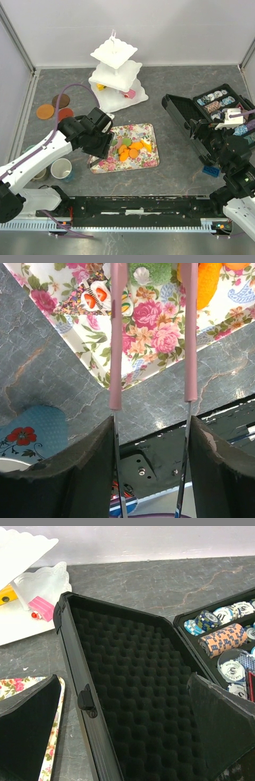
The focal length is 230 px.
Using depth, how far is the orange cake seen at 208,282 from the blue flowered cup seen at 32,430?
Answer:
221 mm.
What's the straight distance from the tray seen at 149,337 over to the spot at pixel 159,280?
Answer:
77 mm.
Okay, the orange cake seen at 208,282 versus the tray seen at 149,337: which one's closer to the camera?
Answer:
The orange cake.
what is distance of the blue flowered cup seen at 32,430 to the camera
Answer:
242 mm.
